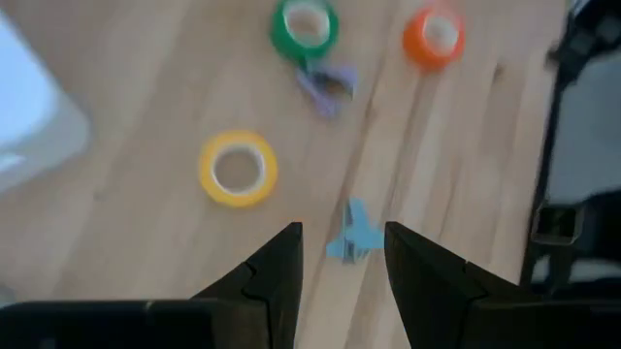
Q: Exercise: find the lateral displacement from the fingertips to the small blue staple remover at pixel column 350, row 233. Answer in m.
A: 0.020m to the right
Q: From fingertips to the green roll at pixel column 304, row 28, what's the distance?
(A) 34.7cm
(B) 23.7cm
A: B
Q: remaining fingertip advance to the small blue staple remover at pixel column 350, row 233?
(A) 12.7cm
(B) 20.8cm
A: A
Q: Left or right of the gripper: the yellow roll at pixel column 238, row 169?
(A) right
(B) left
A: B
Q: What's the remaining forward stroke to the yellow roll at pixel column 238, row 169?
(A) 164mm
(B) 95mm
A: A
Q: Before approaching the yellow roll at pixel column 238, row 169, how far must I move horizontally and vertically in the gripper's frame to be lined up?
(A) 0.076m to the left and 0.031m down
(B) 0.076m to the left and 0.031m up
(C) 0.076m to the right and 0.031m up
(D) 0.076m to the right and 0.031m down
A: A
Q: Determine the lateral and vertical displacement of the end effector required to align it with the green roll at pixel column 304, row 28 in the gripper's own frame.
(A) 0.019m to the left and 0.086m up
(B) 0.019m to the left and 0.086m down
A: A
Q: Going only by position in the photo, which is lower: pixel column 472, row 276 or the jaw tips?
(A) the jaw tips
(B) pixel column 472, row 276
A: B
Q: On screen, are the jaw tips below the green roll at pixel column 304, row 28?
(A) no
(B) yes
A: B
